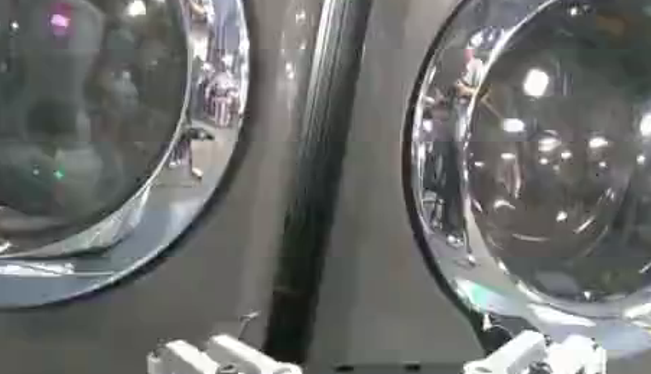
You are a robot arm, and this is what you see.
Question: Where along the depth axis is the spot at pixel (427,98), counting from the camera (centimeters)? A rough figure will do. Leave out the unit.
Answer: 60

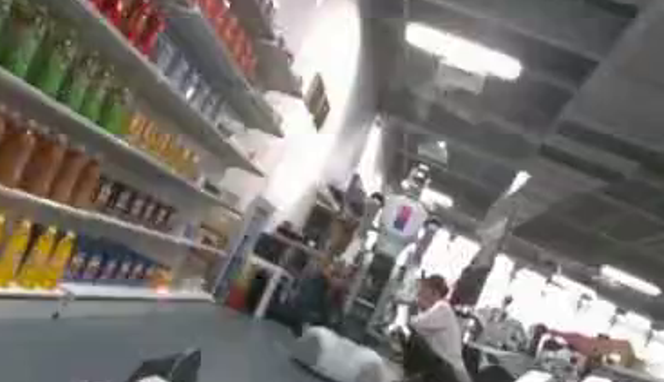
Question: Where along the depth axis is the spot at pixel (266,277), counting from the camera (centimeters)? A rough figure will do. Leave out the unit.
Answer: 599

